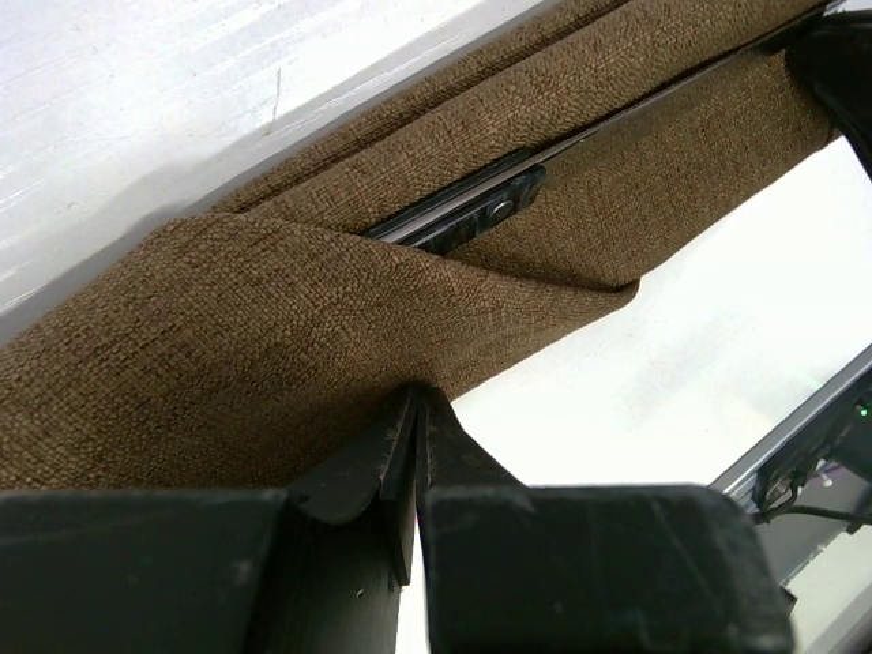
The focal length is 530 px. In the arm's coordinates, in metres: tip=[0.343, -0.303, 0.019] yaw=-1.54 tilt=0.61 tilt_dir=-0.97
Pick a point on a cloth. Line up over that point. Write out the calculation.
Cloth: at (243, 341)
Where the gripper would land: (404, 376)
Gap right in the picture ~ -0.043 m
Gap up in the picture ~ 0.039 m
Picture right, in the arm's axes = (cos(yaw), sin(yaw)) = (cos(-1.54), sin(-1.54)) = (0.031, -1.000)
Picture up, in the arm's axes = (-sin(yaw), cos(yaw)) = (1.000, 0.031)
Move = gap right * picture right + gap up * picture up = -0.043 * (0.031, -1.000) + 0.039 * (1.000, 0.031) = (0.038, 0.044) m
Target = tip + move = (0.343, -0.303) + (0.038, 0.044) = (0.381, -0.259) m
Distance to move = sqrt(0.038**2 + 0.044**2) = 0.058 m
Lined up before moving (within 0.02 m)? 0.058 >= 0.02, so no
